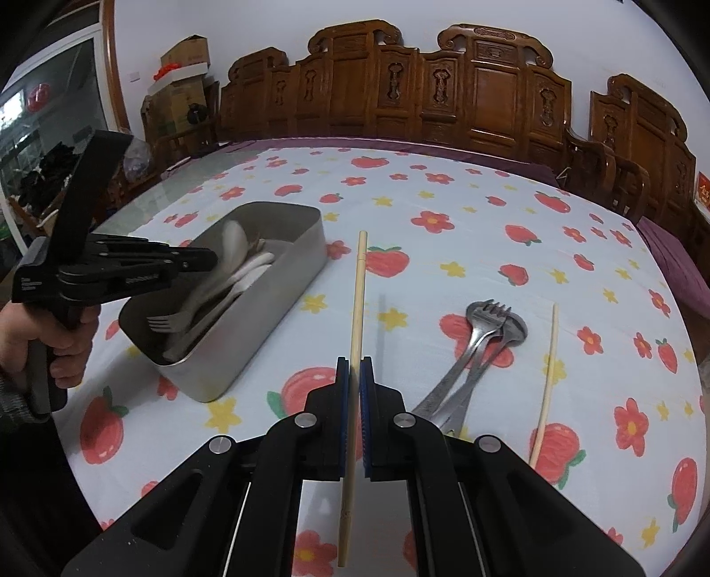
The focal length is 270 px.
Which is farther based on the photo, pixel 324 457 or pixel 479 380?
pixel 479 380

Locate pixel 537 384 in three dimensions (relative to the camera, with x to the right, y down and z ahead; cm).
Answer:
(14.2, 6.6, 17.0)

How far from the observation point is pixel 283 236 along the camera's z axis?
1.028 feet

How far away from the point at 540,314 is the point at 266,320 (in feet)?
0.81

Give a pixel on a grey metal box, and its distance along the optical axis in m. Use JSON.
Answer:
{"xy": [284, 285], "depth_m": 0.223}

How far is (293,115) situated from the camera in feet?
4.16

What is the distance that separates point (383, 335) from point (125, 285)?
18.9 centimetres

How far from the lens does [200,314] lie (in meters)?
0.24

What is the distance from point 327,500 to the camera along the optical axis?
13.1 cm

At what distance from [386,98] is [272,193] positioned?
1.00 meters

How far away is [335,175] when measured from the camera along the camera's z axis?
0.48 m

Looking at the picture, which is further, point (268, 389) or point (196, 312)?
point (196, 312)

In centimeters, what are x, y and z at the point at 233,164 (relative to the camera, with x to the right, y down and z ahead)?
(-33.6, -37.7, 64.7)

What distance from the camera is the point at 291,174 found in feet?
1.66

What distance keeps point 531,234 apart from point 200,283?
41.8 cm

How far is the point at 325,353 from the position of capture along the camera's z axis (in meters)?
0.21

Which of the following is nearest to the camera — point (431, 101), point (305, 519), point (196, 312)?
point (305, 519)

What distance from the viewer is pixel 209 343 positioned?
0.16 metres

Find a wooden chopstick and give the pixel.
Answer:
[357, 302]
